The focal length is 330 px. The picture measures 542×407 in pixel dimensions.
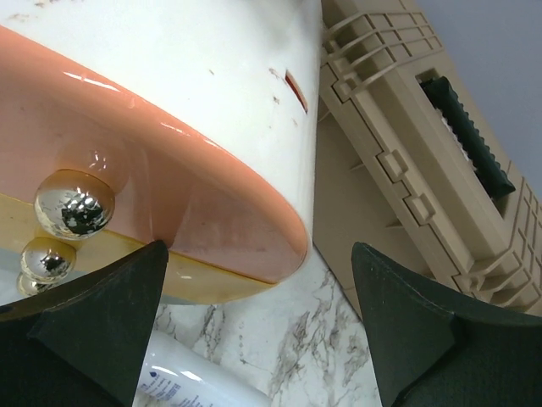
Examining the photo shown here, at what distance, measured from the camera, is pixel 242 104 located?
0.386 feet

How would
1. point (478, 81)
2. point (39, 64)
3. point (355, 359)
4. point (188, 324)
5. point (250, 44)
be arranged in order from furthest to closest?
point (478, 81) → point (355, 359) → point (188, 324) → point (250, 44) → point (39, 64)

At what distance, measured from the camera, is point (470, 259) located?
0.32 meters

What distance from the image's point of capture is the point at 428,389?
0.258 feet

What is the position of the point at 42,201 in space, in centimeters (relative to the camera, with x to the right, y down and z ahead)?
(-7.3, -0.2, 10.3)

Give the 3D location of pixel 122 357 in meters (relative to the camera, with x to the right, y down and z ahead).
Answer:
(-0.049, 0.048, 0.105)

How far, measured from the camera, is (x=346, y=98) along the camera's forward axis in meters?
0.31

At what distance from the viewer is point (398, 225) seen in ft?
1.17

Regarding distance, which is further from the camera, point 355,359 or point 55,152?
point 355,359

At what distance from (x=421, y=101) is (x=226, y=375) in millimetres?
309

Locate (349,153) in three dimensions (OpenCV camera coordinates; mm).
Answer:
(81, -58, 356)

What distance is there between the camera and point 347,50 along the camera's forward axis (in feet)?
0.98

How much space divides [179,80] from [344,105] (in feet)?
0.79

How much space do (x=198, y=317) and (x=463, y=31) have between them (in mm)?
504

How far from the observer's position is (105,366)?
0.310 feet

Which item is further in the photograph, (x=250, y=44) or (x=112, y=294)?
(x=250, y=44)

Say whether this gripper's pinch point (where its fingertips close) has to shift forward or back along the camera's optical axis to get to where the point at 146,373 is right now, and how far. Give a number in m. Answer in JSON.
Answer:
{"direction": "forward", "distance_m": 0.101}

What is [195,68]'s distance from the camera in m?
0.11

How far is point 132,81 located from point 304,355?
14.76 inches

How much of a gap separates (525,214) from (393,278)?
0.38 metres

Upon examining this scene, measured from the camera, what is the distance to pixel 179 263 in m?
0.16

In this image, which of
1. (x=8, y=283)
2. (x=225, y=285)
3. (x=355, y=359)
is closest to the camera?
(x=225, y=285)

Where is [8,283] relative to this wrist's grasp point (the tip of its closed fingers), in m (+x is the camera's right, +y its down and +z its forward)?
(-0.196, 0.039, 0.101)

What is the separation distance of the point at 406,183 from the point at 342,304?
8.63 inches

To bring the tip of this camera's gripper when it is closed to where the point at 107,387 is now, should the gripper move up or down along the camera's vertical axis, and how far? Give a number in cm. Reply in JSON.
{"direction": "down", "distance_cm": 3.4}

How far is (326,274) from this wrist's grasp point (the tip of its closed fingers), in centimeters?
33.2

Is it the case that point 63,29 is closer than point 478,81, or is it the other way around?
point 63,29
